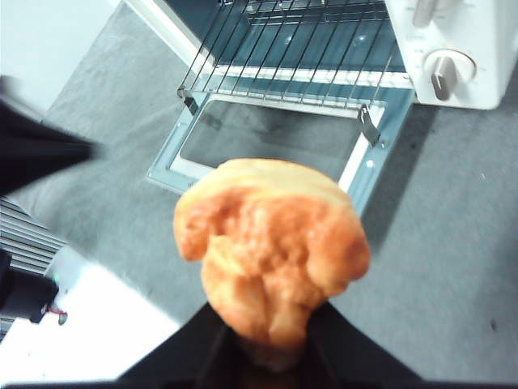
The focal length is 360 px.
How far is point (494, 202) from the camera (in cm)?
29.6
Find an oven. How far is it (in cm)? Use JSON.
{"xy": [461, 57], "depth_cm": 25.9}
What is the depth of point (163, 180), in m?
0.452
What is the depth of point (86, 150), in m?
0.221
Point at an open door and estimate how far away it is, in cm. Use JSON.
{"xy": [275, 138], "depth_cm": 44.4}
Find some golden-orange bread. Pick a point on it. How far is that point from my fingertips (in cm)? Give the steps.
Where the fingertips would meet: at (268, 281), depth ~ 12.3 cm
Golden-orange bread: at (271, 244), depth ~ 7.8 cm
Forward = object depth - fingertip depth = 7.8 - 12.3 = -4.5 cm
Right of the fingertips ~ 0.0 cm
Down from the fingertips ~ -1.9 cm
Straight-line distance = sqrt(forward**2 + right**2 + down**2) = sqrt((-4.5)**2 + 0.0**2 + (-1.9)**2) = 4.9 cm
